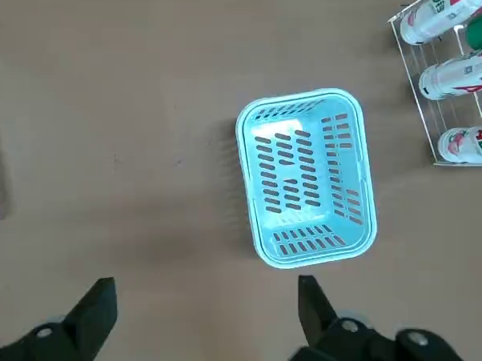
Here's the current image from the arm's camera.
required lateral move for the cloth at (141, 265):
No cloth in this image.
the basket at (242, 161) sideways distance from gripper:
Right: 31 mm.
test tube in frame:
No.
